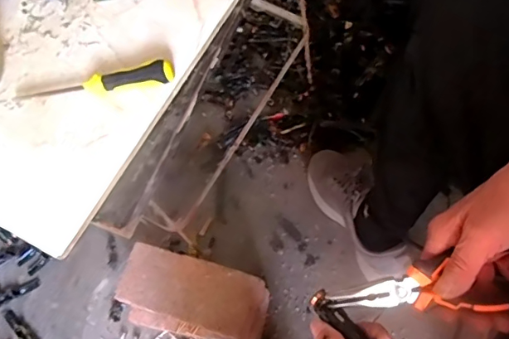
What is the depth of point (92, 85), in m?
0.443
